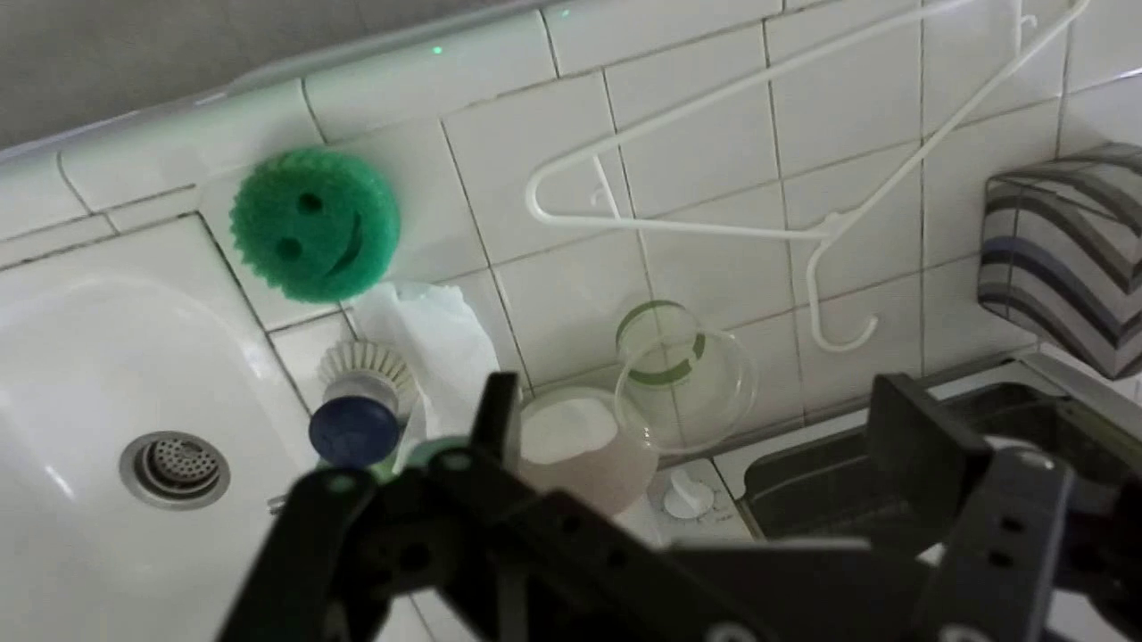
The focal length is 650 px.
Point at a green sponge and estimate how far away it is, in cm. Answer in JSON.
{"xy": [317, 225], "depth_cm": 41.2}
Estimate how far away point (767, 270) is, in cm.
51.6
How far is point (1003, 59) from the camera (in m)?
0.471
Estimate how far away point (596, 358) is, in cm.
52.8
